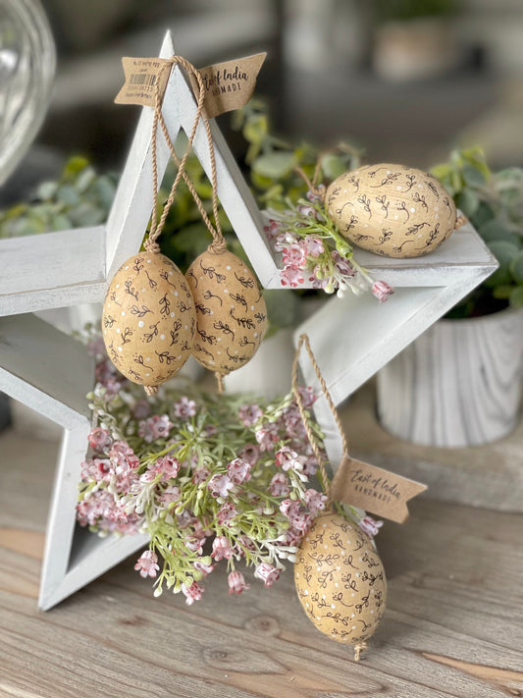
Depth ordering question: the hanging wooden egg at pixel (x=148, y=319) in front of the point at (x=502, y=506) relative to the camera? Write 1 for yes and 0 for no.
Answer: 1
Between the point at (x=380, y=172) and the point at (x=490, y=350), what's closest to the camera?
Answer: The point at (x=380, y=172).
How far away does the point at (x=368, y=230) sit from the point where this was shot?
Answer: 510mm.
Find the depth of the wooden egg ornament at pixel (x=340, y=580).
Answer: 500mm.
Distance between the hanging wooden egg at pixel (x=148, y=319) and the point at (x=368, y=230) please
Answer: 115mm.
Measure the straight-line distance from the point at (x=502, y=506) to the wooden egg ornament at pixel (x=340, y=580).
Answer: 172mm.
